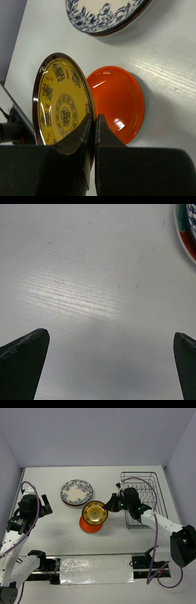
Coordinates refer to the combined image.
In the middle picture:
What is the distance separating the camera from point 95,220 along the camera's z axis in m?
0.343

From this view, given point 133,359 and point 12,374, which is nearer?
point 12,374

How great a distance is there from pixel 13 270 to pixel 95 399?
0.702 feet

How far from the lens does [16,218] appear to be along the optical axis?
341 mm

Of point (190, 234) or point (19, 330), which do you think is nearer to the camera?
point (190, 234)

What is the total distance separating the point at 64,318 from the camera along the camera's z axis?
331 mm

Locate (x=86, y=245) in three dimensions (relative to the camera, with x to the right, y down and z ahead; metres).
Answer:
(-0.015, -0.081, 0.340)

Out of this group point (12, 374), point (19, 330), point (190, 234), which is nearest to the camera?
point (12, 374)

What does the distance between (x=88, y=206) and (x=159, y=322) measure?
0.199 m

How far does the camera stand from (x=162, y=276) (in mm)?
338

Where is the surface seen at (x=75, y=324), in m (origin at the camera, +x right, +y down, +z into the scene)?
(-0.031, 0.032, 0.331)

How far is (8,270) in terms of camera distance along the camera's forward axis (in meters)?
0.336

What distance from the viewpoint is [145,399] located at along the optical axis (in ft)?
1.063

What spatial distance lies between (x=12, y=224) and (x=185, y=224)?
0.242 metres

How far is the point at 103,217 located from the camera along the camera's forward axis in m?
0.343

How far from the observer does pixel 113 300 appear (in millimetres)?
334

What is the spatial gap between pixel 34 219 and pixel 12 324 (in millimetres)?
153
